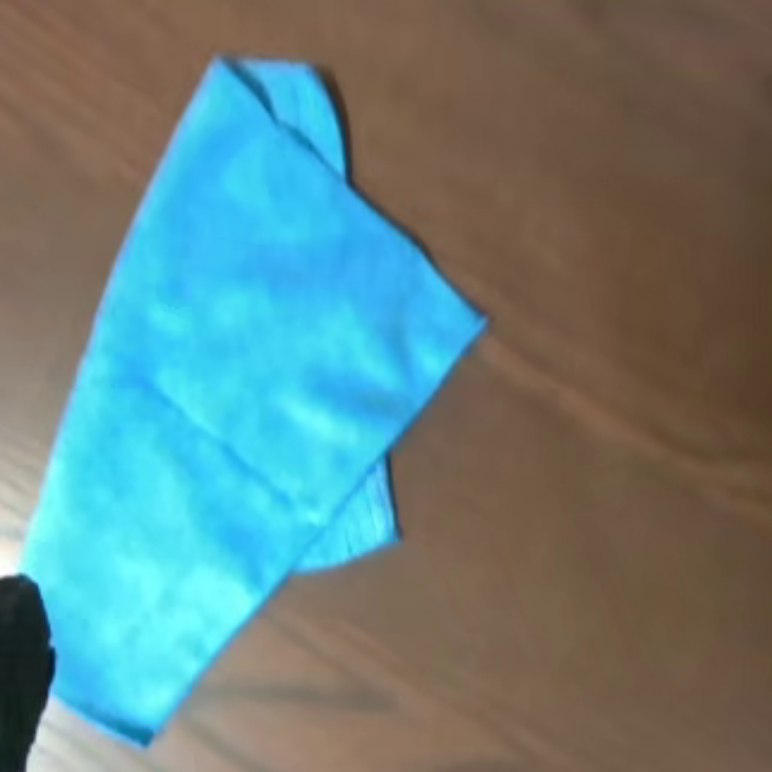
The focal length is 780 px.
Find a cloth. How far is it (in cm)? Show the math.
Position in the image: (286, 327)
Endpoints: (113, 729), (346, 183)
Size in the image = √((346 − 113)² + (729 − 183)²) = 594 px
Physical size ≈ 31.5 cm
Distance from the camera = focal length × physical size / size in the image = 780 × 31.5 / 594 = 41.4 cm
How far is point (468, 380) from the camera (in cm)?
44.3
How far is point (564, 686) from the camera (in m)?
0.42
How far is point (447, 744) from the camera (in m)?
0.41
